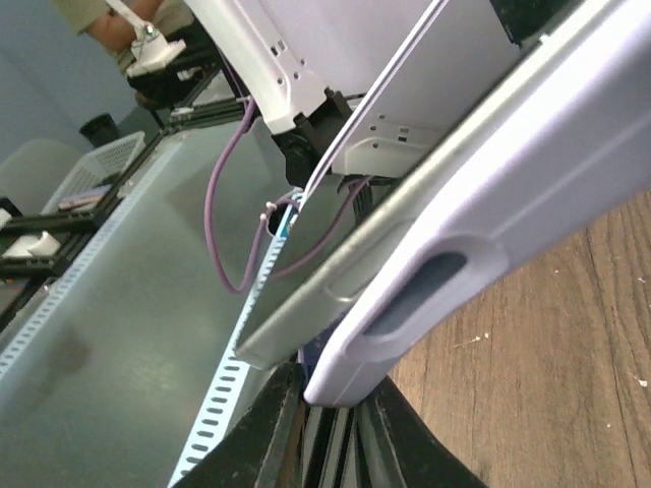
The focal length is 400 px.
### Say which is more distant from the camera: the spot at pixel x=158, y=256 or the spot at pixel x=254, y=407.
The spot at pixel x=158, y=256

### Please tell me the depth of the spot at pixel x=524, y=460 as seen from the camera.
27.7 centimeters

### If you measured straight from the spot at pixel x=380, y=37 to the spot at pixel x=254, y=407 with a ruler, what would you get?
68.1 centimeters

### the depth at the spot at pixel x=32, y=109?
280.6 centimeters

